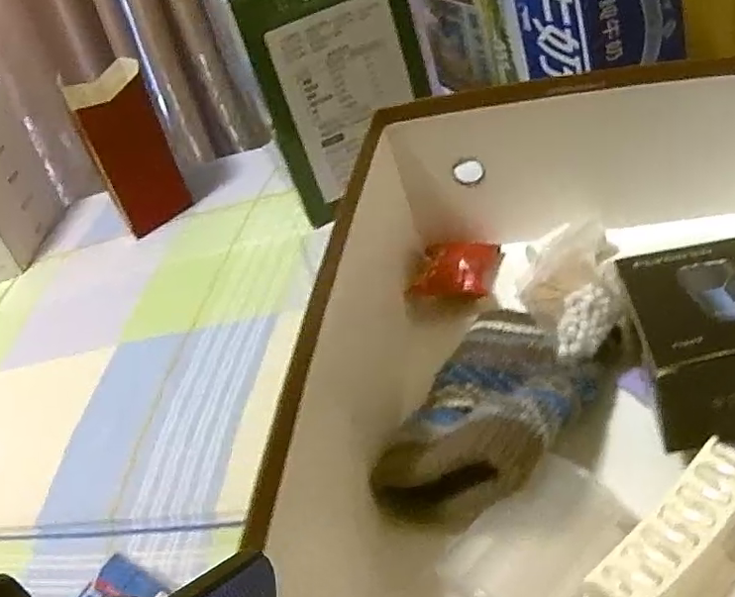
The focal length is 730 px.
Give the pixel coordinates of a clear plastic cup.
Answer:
[531,557]

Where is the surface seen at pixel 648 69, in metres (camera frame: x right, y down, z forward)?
(0.159, -0.138, 0.400)

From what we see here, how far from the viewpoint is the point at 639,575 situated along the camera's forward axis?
0.245 m

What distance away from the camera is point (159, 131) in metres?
0.665

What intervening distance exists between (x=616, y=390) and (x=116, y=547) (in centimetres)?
30.2

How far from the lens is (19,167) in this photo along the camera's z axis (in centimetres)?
75.2

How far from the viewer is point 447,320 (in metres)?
0.454

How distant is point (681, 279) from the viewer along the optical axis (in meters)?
0.341

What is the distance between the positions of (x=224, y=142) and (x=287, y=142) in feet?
3.762

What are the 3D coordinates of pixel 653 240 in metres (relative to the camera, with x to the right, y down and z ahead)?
(0.183, -0.040, 0.454)

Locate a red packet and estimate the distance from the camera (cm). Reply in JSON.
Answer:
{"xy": [454, 270], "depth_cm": 45.1}

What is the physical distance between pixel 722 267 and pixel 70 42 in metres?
1.560

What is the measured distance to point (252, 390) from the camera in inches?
18.69

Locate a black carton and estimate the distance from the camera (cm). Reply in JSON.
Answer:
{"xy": [729, 340], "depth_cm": 27.8}

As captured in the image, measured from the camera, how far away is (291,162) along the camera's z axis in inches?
22.26

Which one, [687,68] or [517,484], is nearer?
[517,484]

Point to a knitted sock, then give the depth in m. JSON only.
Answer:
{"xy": [481, 409], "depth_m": 0.332}

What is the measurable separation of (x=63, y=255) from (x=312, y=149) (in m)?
0.332

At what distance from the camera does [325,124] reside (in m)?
0.557

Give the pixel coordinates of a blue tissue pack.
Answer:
(120, 582)

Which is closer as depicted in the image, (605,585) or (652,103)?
(605,585)

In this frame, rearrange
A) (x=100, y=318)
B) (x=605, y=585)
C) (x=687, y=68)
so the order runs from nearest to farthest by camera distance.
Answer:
(x=605, y=585)
(x=687, y=68)
(x=100, y=318)
